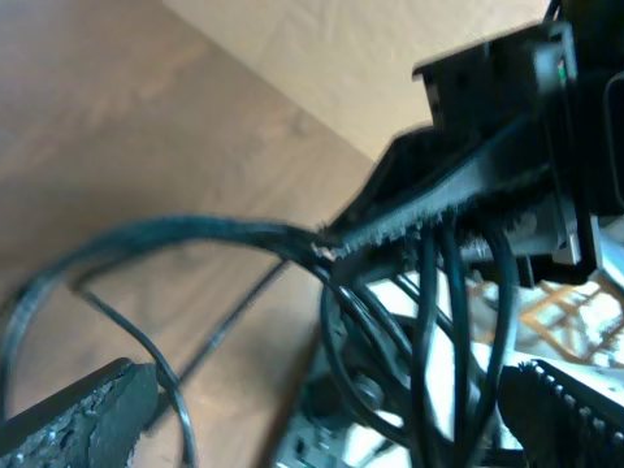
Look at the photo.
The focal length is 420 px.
[request] Point column 55, row 90 or point column 523, row 112: which one is farther away from the camera? Answer in a sentence.
[reply] Of point column 55, row 90 and point column 523, row 112, the more distant from the viewpoint is point column 55, row 90.
[request] So how far away from us is point column 514, row 133 in this picture? Use a full sentence.
[reply] The distance from the camera to point column 514, row 133 comes out to 13.2 centimetres.
[request] Range to point column 475, row 146? Answer in a sentence.
[reply] From the viewpoint of this photo, point column 475, row 146 is 13.2 centimetres away.
[request] Can you see whether point column 115, row 172 or point column 261, row 56 is farther from the camera? Answer in a sentence.
[reply] Between point column 115, row 172 and point column 261, row 56, the greater distance from the camera belongs to point column 261, row 56.
[request] distance camera point column 329, row 55
Tell me briefly.
[reply] Point column 329, row 55 sits 80.2 centimetres from the camera.
[request] Judging from the image, how far is point column 475, row 146 from point column 523, row 112? Answer in a sentence.
[reply] A straight line from point column 475, row 146 to point column 523, row 112 would be 2.2 centimetres long.
[request] What's the spatial distance between point column 329, row 55 and point column 115, row 172? Answer in a sentence.
[reply] Measured point to point, point column 329, row 55 and point column 115, row 172 are 46.7 centimetres apart.
